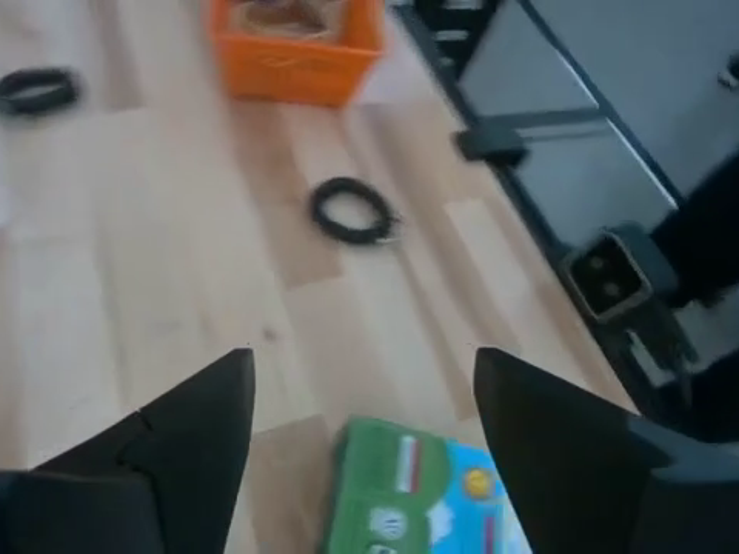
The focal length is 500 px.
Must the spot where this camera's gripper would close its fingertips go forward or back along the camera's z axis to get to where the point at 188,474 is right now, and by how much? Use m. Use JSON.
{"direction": "back", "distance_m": 0.045}

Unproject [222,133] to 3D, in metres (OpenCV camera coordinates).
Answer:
(-0.100, -0.097, 0.330)

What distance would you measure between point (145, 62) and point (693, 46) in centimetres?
275.4

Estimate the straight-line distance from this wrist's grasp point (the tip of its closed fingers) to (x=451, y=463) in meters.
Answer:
0.14

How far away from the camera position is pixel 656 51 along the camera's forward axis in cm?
228.7

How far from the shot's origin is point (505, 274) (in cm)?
33.5

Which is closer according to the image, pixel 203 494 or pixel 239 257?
pixel 203 494

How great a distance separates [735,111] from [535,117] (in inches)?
38.99

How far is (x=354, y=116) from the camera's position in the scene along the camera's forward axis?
0.37 metres

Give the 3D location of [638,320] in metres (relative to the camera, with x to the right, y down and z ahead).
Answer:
(0.159, 0.026, 0.310)

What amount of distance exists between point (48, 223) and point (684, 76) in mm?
2623

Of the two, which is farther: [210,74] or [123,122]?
[210,74]

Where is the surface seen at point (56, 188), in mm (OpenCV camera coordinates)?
(-182, -52, 274)

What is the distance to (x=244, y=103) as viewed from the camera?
13.74 inches

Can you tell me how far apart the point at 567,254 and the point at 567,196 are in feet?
4.72

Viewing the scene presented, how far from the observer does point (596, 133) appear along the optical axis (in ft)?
6.22

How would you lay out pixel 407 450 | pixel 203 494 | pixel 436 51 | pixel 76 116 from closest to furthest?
pixel 203 494 < pixel 407 450 < pixel 76 116 < pixel 436 51

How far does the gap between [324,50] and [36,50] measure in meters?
0.20

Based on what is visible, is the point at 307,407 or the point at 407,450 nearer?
the point at 407,450

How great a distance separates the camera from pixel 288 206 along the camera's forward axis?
0.31 meters

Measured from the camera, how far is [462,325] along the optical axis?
30.6cm

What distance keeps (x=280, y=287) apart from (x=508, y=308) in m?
0.14

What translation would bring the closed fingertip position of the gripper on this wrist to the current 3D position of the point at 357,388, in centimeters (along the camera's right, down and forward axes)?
(-0.7, 4.0, 15.7)

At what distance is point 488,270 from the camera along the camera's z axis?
13.11 inches

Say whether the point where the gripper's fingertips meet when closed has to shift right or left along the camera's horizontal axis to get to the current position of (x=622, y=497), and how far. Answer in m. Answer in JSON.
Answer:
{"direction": "right", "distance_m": 0.031}

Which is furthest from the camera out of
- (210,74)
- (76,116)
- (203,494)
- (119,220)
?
(210,74)

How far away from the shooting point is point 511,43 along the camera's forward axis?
6.741 ft
